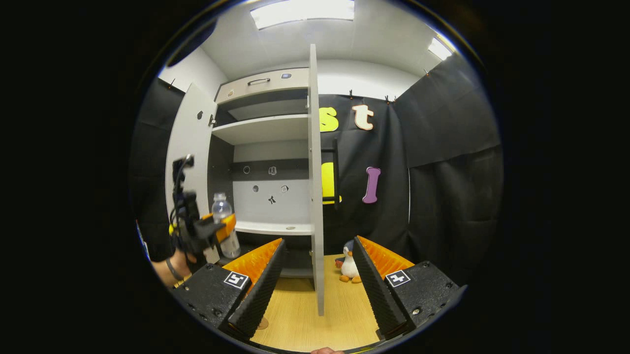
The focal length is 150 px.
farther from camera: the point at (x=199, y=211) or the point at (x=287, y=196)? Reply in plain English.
The point at (x=287, y=196) is more distant.
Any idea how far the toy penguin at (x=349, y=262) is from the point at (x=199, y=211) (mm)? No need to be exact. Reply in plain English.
That's roughly 684 mm.
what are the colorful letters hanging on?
the black fabric backdrop
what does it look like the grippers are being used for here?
it looks like someone is using them to handle a bottle by an open cabinet.
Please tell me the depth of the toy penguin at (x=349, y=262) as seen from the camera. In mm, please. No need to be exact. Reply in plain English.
About 552 mm.
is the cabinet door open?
yes, it's open
